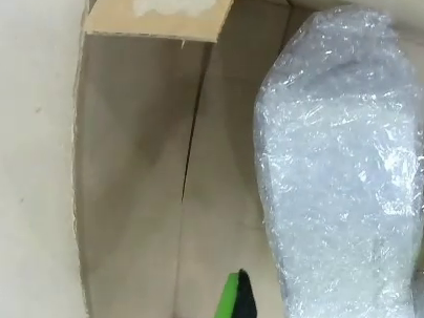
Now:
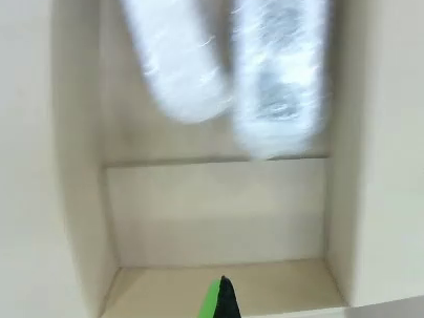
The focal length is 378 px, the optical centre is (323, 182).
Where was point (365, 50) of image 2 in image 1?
out of view
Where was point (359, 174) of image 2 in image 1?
out of view
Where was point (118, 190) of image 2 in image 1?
out of view
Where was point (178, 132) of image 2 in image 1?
out of view
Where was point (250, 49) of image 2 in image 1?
out of view
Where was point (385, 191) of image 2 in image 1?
out of view
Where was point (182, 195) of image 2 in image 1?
out of view
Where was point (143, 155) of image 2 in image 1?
out of view
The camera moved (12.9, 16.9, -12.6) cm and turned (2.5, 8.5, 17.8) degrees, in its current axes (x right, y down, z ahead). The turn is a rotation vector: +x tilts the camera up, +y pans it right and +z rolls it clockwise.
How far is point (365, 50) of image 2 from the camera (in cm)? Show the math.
In image 1: out of view, so can't triangulate
Depth: about 29.2 cm
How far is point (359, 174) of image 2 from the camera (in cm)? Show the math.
In image 1: out of view, so can't triangulate
Depth: about 31.8 cm
